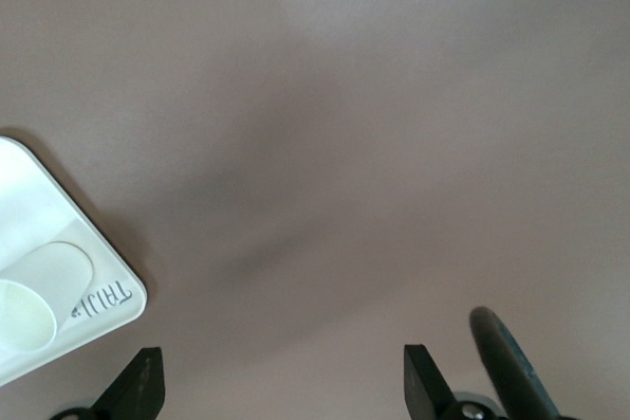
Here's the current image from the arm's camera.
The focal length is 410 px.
Which way to the cup @ column 19, row 307 from the tool tip, left or right?
[A] left [B] right
=> A
Estimate depth: the cup @ column 19, row 307.
[A] 0.364 metres [B] 0.684 metres
=> A
